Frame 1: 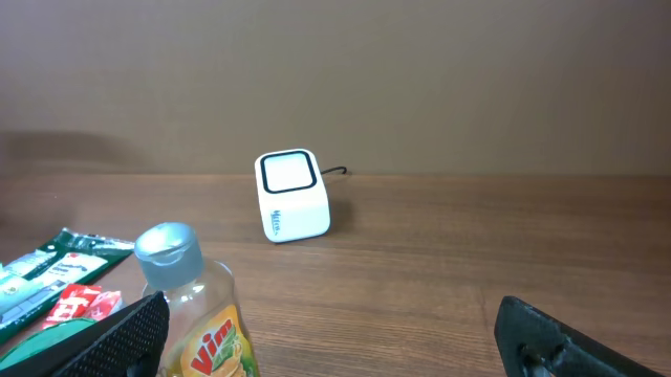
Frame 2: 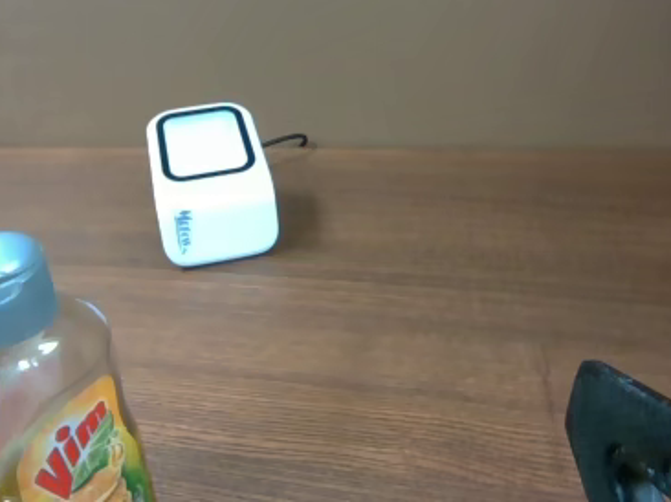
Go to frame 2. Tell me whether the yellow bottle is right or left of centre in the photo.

left

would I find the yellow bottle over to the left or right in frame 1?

left

